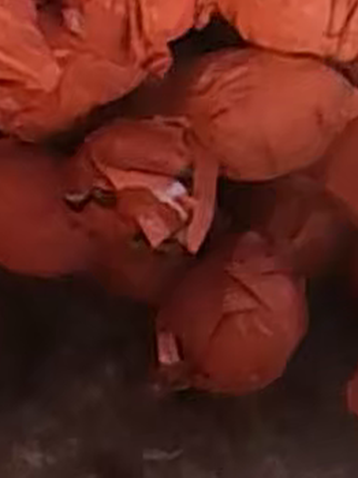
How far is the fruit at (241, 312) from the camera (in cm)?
64.4
